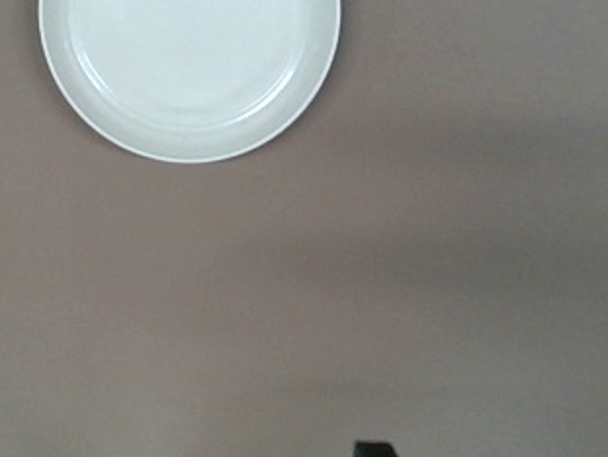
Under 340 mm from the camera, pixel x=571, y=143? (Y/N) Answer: N
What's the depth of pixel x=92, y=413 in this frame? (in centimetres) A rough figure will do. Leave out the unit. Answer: 62
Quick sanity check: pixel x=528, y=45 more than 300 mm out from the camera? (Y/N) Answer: Y
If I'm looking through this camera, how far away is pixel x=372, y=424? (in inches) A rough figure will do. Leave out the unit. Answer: 26
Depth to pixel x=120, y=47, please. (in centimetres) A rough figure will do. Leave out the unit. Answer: 50
